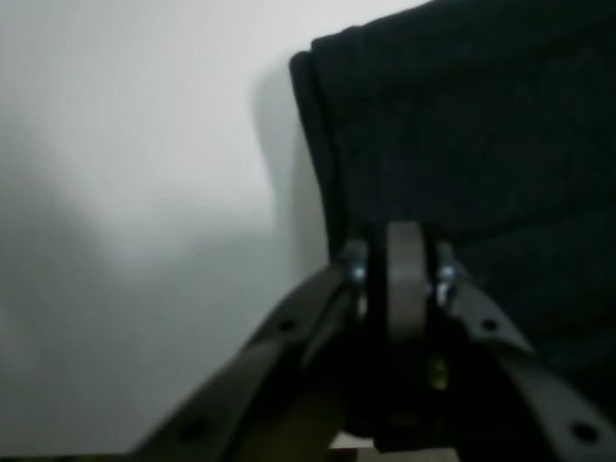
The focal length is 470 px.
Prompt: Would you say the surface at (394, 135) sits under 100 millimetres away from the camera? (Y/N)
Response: N

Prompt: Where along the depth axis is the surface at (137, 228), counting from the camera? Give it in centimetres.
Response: Its depth is about 25.0 centimetres.

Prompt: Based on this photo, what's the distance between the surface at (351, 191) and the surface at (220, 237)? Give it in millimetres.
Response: 68 millimetres

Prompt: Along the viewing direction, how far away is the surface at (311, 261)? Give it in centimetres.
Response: I'd say 21.8 centimetres.

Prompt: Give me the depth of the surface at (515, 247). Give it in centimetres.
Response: The surface at (515, 247) sits about 18.6 centimetres away.

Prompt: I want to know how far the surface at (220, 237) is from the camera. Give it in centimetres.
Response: It's 23.2 centimetres away.

